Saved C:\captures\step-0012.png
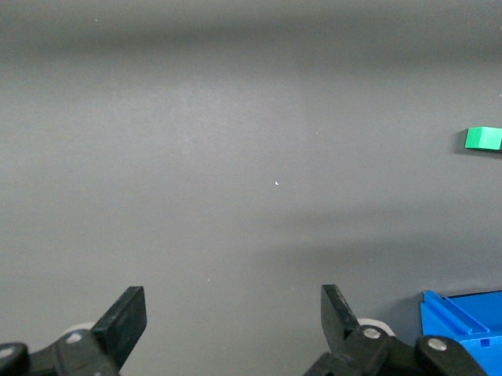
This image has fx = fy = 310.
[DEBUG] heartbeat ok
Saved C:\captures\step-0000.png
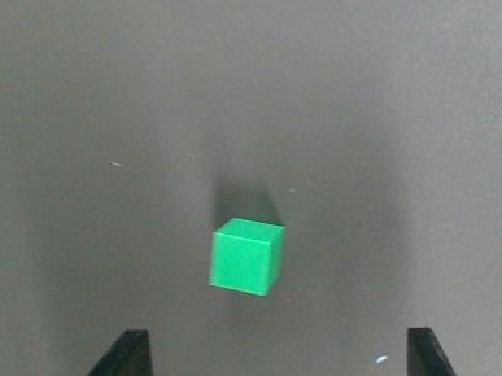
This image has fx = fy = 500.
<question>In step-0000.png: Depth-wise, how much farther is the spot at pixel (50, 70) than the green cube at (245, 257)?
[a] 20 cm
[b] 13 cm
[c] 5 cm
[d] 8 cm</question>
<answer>c</answer>
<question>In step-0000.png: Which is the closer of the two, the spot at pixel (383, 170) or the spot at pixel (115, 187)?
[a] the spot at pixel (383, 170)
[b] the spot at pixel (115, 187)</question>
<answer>a</answer>
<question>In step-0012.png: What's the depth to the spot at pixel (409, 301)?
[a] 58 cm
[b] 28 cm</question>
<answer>a</answer>
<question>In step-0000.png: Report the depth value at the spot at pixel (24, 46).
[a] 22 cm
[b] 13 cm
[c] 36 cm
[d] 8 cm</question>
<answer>c</answer>
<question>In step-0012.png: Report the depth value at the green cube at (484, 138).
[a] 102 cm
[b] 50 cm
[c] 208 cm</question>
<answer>b</answer>
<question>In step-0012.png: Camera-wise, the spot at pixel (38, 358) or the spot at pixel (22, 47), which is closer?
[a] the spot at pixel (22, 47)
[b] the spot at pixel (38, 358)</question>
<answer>b</answer>
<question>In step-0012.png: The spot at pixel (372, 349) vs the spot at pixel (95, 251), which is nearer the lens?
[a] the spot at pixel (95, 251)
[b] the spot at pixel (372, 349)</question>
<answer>b</answer>
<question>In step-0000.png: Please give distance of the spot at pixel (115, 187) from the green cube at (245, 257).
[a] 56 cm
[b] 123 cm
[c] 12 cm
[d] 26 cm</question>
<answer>c</answer>
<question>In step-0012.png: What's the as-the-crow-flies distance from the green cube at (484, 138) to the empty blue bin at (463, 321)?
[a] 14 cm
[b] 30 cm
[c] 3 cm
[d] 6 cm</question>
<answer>b</answer>
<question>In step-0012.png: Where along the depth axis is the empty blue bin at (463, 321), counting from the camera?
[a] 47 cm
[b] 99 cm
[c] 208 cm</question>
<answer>a</answer>
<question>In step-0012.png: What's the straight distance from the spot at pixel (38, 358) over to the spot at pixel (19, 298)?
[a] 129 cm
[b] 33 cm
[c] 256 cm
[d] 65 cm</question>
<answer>d</answer>
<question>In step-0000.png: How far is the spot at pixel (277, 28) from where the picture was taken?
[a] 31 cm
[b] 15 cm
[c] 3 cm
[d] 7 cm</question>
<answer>a</answer>
